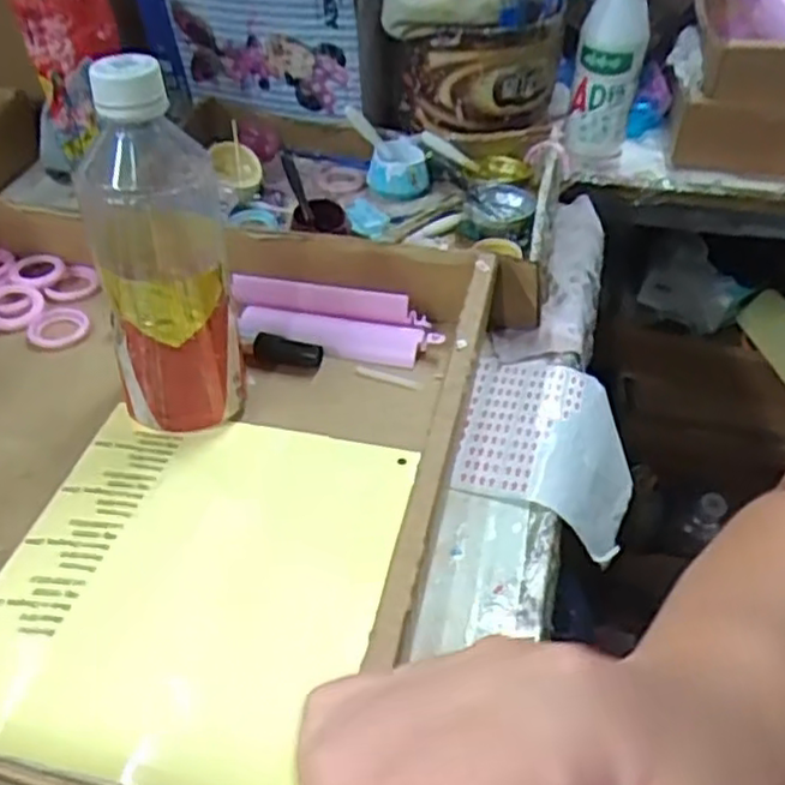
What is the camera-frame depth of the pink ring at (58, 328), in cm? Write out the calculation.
Edge pixels: (26, 338), (89, 318)
Actual size across the view ≈ 4.1 cm
Apparent size = √((89 - 26)² + (338 - 318)²) = 66 px
Focal length ≈ 820 px
Distance = focal length × actual size / apparent size = 820 × 4.1 / 66 = 50.9 cm
